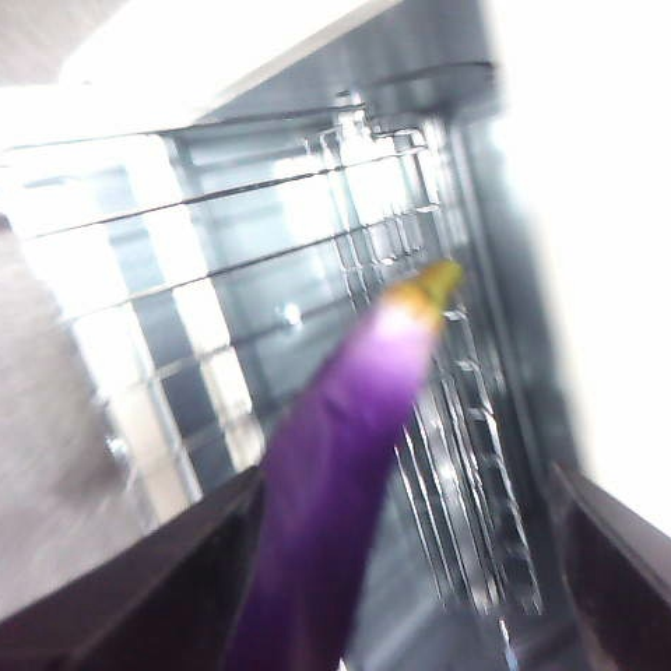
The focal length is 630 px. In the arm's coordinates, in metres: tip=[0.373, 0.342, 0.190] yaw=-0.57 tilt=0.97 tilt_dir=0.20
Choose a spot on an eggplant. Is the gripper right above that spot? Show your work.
Eggplant: at (345, 463)
Where the gripper would land: (80, 481)
Offset right in the picture ≈ 0.029 m
Offset up in the picture ≈ 0.005 m
Picture right, in the arm's axes = (cos(yaw), sin(yaw)) = (cos(-0.57), sin(-0.57)) = (0.842, -0.540)
Picture up, in the arm's axes = (-sin(yaw), cos(yaw)) = (0.540, 0.842)
Move = offset right · picture right + offset up · picture up = 0.029 · (0.842, -0.540) + 0.005 · (0.540, 0.842) = (0.027, -0.011) m
New position = tip + move = (0.373, 0.342) + (0.027, -0.011) = (0.400, 0.331) m
Length of the move = √(0.027² + (-0.011)²) = 0.029 m
Lined up (within 0.02 m)? 0.029 ≥ 0.02, so no
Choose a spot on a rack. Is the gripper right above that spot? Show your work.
Rack: at (478, 463)
Where the gripper would land: (80, 481)
Offset right in the picture ≈ 0.176 m
Offset up in the picture ≈ 0.012 m
Picture right, in the arm's axes = (cos(yaw), sin(yaw)) = (cos(-0.57), sin(-0.57)) = (0.842, -0.540)
Picture up, in the arm's axes = (-sin(yaw), cos(yaw)) = (0.540, 0.842)
Move = offset right · picture right + offset up · picture up = 0.176 · (0.842, -0.540) + 0.012 · (0.540, 0.842) = (0.155, -0.085) m
New position = tip + move = (0.373, 0.342) + (0.155, -0.085) = (0.528, 0.257) m
Length of the move = √(0.155² + (-0.085)²) = 0.177 m
Lined up (within 0.02 m)? 0.177 ≥ 0.02, so no
